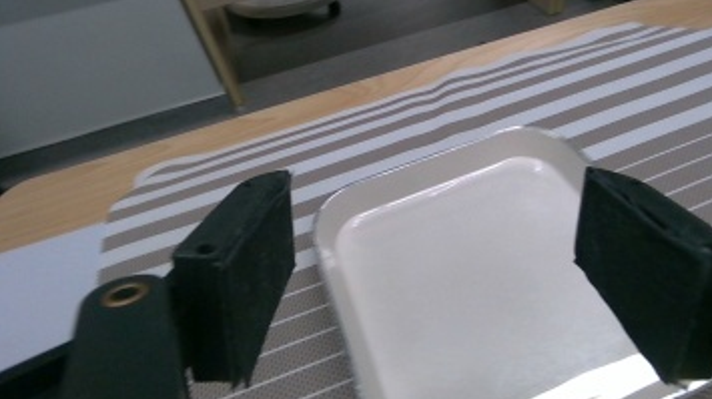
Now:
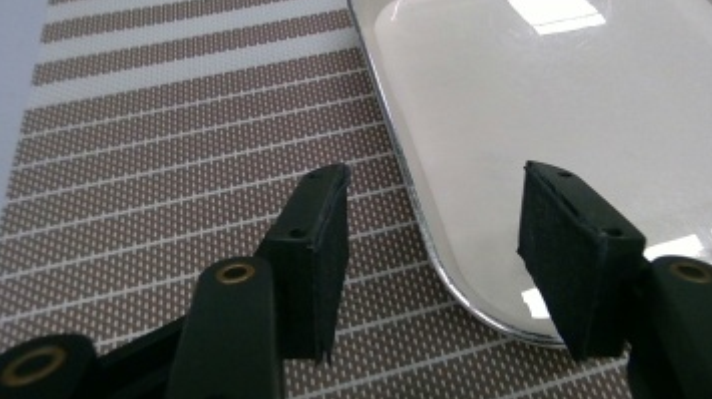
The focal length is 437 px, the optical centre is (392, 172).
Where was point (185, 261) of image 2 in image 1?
out of view
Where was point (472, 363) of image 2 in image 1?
out of view
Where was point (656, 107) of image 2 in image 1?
[541, 284]
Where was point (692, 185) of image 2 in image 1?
[569, 348]
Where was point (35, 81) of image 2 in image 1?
hidden
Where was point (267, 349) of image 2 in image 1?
on the gripper
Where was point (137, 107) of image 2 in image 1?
hidden
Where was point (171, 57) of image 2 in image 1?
hidden
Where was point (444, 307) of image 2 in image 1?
out of view
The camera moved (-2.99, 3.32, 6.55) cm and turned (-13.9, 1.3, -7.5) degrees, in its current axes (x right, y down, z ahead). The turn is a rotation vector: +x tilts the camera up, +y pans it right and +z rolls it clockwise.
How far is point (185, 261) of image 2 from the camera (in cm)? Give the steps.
Same point in image 1: out of view, so can't triangulate
Depth ≈ 12.5 cm
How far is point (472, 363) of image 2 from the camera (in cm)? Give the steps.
Same point in image 1: out of view, so can't triangulate
Depth ≈ 11.0 cm
